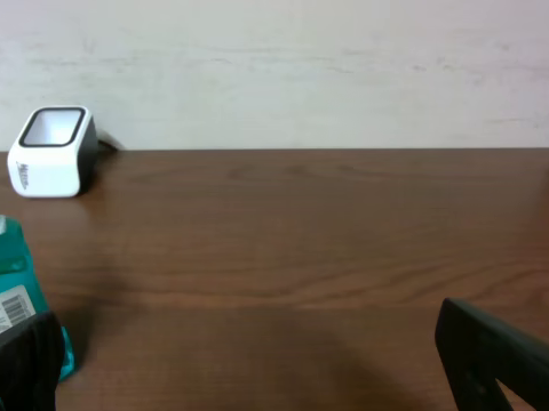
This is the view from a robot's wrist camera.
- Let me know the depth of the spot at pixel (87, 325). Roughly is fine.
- Estimated at 29 cm.
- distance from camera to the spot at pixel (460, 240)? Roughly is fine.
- Roughly 41 cm from the viewpoint.
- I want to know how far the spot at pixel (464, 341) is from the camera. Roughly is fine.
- Roughly 9 cm from the viewpoint.
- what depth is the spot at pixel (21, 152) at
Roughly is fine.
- Roughly 42 cm from the viewpoint.
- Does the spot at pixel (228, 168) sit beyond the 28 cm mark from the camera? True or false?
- true
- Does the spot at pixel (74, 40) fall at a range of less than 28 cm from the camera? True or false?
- false
